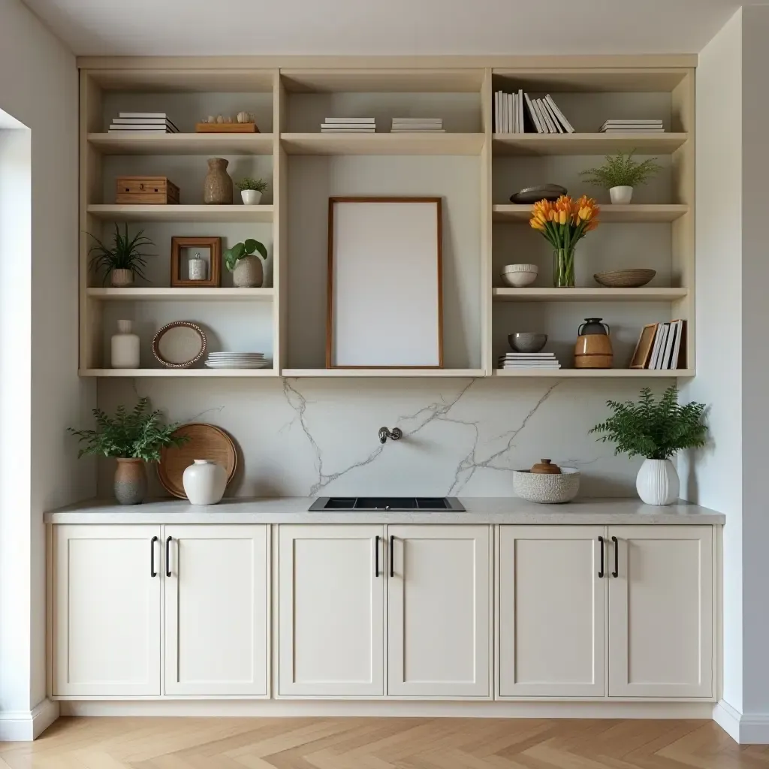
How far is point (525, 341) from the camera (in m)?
3.342
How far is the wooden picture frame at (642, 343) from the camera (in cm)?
338.5
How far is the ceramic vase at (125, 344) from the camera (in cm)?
340.0
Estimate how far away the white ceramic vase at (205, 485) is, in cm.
322.5
